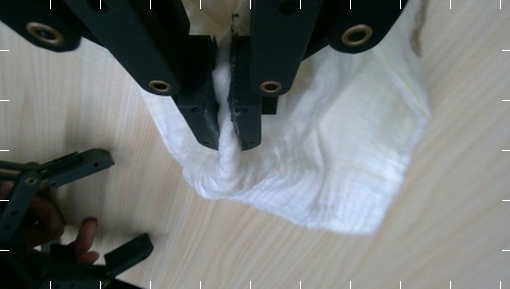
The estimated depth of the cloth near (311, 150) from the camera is 18 centimetres.
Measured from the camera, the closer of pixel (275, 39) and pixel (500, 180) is pixel (275, 39).
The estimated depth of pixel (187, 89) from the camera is 8 centimetres.
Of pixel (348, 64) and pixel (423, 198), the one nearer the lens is pixel (348, 64).
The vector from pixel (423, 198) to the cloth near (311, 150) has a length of 9 centimetres.
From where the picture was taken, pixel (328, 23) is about 6 centimetres away.
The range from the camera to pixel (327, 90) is 15 centimetres.
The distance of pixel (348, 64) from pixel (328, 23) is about 9 centimetres.
